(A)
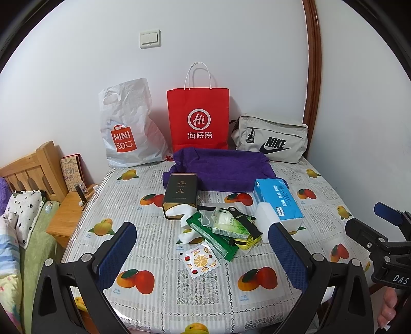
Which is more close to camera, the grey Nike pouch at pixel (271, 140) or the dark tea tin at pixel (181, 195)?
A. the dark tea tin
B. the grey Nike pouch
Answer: A
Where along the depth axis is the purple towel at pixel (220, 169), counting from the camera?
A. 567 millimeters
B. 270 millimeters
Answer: A
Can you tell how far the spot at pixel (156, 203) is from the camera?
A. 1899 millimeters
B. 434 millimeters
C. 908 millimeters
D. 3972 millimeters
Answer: B
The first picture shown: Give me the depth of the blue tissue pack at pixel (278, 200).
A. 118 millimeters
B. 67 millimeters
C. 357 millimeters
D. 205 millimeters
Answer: C
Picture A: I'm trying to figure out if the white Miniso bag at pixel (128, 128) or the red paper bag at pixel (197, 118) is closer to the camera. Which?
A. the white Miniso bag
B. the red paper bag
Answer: A
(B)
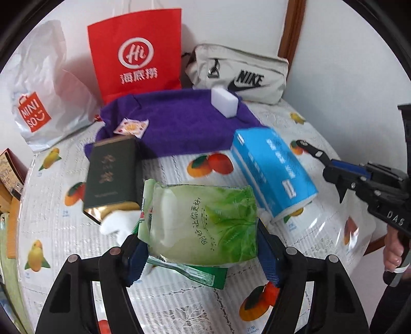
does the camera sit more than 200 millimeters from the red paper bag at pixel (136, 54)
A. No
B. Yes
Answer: B
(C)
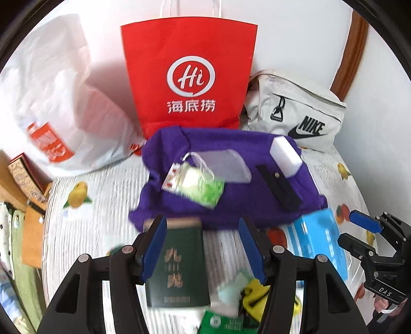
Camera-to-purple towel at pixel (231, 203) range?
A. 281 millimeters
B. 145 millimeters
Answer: A
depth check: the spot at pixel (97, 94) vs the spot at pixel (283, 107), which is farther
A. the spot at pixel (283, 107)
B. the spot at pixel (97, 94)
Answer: A
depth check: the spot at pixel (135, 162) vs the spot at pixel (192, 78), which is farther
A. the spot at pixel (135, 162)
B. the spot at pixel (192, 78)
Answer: A
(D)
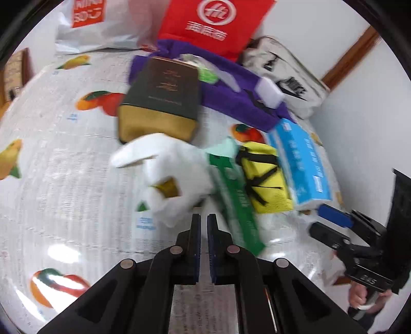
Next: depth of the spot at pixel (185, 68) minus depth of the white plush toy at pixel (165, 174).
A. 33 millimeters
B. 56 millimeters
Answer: A
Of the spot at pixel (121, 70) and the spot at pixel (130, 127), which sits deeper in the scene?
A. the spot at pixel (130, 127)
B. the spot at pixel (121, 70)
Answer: B
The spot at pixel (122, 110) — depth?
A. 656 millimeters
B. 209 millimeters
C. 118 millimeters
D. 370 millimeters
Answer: C
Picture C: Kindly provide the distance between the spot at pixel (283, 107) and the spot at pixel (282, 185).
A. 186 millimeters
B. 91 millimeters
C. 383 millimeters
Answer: A
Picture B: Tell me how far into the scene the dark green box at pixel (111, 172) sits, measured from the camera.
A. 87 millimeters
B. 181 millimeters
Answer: B
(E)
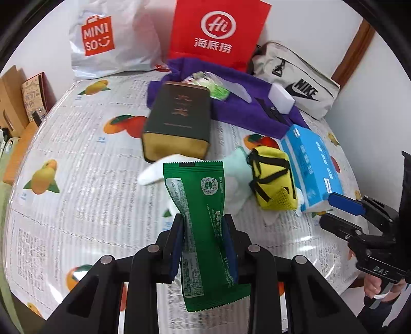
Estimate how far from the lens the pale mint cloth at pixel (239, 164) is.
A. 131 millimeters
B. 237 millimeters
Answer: B
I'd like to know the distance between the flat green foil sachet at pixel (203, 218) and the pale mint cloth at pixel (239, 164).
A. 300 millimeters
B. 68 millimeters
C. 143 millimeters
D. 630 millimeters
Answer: C
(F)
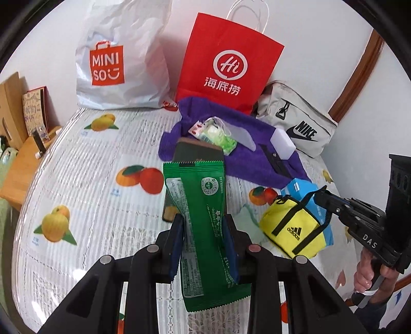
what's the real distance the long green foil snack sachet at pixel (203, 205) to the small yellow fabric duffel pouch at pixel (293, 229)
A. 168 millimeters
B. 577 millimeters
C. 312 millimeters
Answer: A
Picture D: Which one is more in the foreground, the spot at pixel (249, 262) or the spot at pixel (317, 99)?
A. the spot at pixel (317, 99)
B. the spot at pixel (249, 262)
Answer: B
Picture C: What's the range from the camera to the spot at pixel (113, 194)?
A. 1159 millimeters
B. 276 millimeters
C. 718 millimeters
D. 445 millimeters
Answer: B
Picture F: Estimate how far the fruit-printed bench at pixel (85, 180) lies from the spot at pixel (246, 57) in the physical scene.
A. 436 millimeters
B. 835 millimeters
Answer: A
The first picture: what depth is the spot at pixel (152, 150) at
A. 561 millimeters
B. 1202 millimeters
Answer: A
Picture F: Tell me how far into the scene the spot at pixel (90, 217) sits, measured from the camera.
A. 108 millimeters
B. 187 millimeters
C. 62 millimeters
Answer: B
